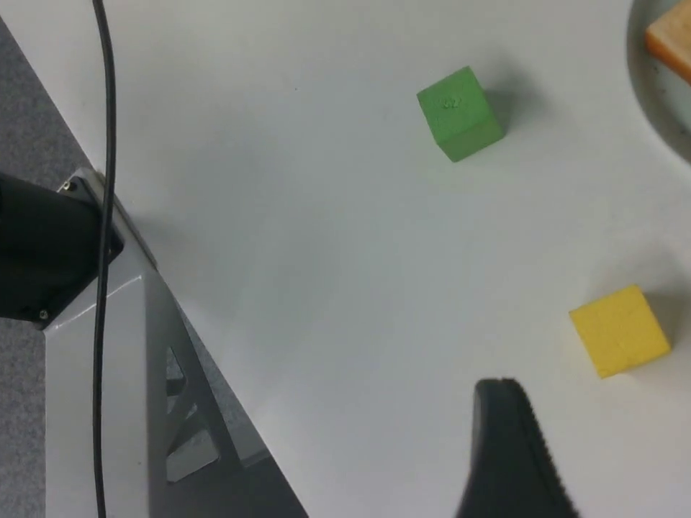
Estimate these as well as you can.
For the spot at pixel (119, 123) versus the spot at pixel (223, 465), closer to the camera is the spot at pixel (119, 123).
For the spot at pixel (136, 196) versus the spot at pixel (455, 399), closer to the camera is the spot at pixel (455, 399).
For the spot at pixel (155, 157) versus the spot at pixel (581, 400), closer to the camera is the spot at pixel (581, 400).
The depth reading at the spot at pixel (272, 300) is 444 millimetres.
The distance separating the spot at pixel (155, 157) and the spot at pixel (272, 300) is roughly 162 millimetres.
